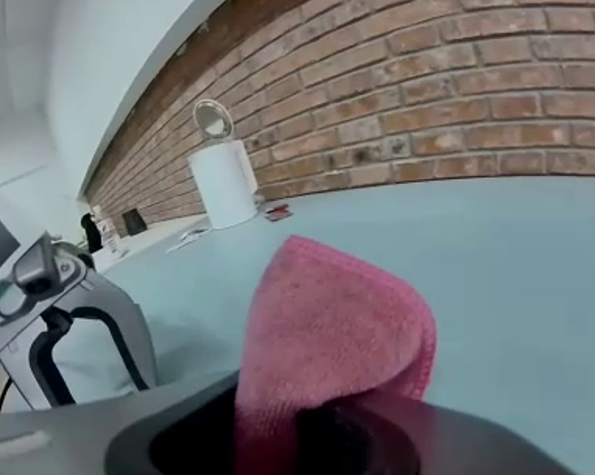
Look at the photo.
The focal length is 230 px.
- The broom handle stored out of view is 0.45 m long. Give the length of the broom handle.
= 0.45 m
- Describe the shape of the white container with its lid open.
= Roughly cylindrical
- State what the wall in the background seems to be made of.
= The wall seems to be made of reddish-brown bricks with mortar between them.
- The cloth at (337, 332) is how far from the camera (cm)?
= 8.8
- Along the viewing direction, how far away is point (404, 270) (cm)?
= 24.1
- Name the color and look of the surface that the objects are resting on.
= A smooth, pale blue-green tabletop
